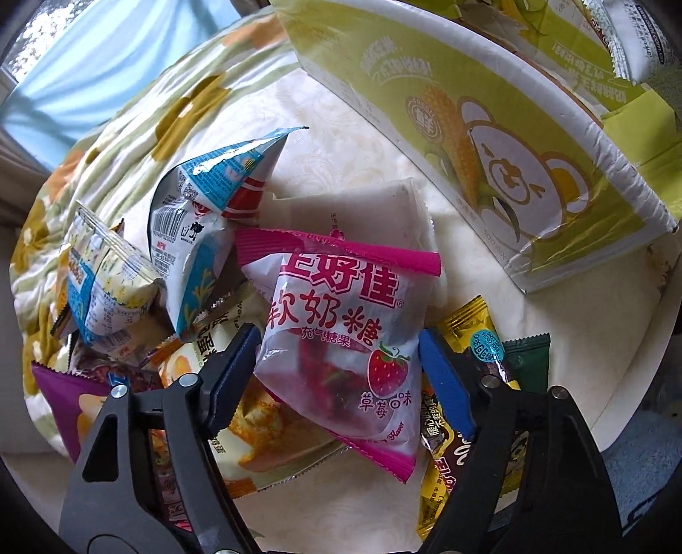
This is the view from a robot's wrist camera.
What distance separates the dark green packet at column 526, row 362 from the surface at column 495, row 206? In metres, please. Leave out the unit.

0.093

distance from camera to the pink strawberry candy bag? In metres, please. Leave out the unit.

0.093

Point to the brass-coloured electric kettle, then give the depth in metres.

Can't see any brass-coloured electric kettle

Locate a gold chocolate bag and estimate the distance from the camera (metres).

column 444, row 454, 0.088 metres

